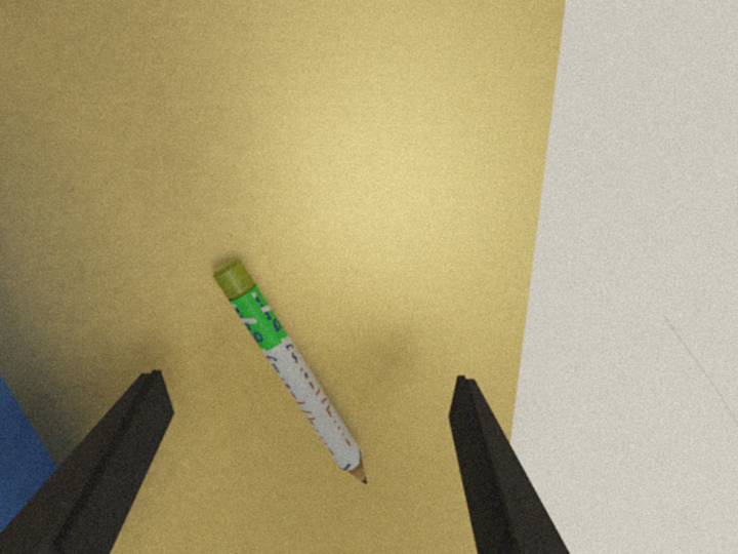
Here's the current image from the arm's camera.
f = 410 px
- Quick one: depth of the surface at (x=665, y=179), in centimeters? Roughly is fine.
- 13 cm
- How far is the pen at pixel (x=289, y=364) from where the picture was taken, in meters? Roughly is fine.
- 0.12 m
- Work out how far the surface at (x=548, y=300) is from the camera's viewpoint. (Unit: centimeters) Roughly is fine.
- 14 cm
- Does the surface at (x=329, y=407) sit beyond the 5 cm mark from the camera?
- Yes
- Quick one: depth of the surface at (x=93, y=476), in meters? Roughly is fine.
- 0.08 m
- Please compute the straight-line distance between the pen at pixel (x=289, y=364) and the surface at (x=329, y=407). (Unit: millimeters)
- 21 mm
